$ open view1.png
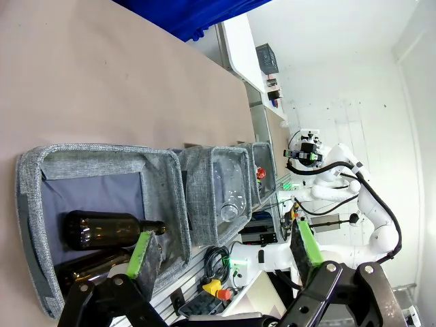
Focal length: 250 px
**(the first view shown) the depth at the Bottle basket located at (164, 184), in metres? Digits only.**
0.472

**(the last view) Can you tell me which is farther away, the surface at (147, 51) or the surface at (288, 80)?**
surface at (288, 80)

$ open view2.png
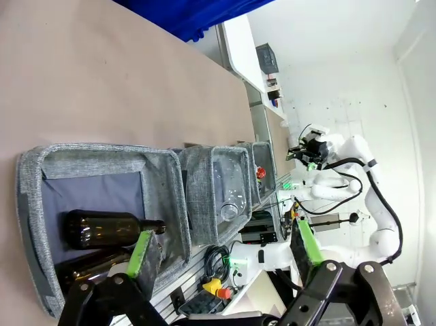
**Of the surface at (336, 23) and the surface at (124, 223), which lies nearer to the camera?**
surface at (124, 223)

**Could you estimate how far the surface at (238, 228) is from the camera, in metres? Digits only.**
0.646

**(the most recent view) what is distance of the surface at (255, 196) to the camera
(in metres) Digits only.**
0.830

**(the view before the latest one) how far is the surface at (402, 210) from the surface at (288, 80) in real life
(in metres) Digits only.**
2.454

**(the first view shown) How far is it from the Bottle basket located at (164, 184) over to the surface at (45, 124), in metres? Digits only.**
0.250

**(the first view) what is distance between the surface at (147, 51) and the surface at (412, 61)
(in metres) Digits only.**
3.064

